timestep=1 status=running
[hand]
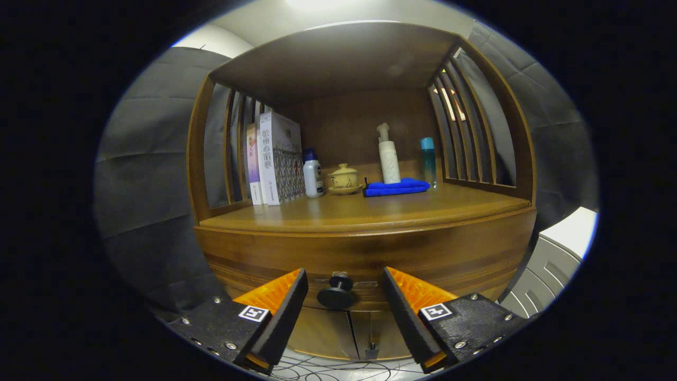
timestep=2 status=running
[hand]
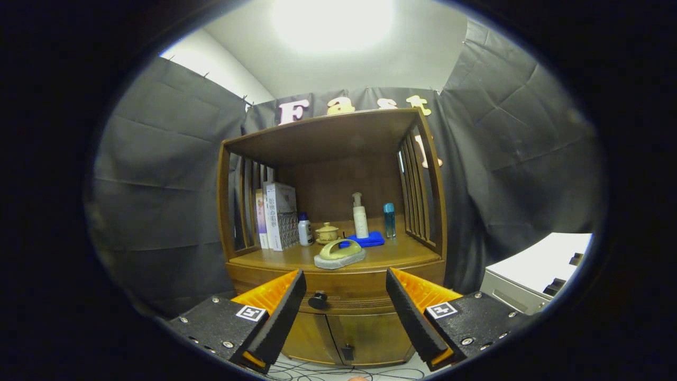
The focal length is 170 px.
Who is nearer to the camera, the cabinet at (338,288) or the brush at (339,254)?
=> Between the cabinet at (338,288) and the brush at (339,254), the one closer to the camera is the cabinet.
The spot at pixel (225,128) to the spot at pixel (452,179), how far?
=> The spot at pixel (225,128) and the spot at pixel (452,179) sit about 1863 millimetres from each other.
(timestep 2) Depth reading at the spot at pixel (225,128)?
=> Looking through the camera, the spot at pixel (225,128) is about 1047 millimetres away.
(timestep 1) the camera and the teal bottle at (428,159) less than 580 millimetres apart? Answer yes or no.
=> yes
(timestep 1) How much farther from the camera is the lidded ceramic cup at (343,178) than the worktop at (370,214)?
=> Measured from the camera, the lidded ceramic cup at (343,178) sits behind the worktop at (370,214) by 196 millimetres.
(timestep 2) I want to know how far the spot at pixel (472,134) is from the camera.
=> The spot at pixel (472,134) appears at a camera distance of 902 millimetres.
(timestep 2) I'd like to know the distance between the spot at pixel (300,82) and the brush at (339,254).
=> The brush at (339,254) lies at a distance from the spot at pixel (300,82) of about 2647 millimetres.
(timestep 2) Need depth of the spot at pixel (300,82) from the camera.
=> The spot at pixel (300,82) appears at a camera distance of 1916 millimetres.
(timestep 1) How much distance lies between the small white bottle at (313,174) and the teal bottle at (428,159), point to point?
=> Between the small white bottle at (313,174) and the teal bottle at (428,159), the distance is 298 millimetres.
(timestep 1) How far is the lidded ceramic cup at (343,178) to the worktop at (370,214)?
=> Measured point to point, the lidded ceramic cup at (343,178) and the worktop at (370,214) are 213 millimetres apart.
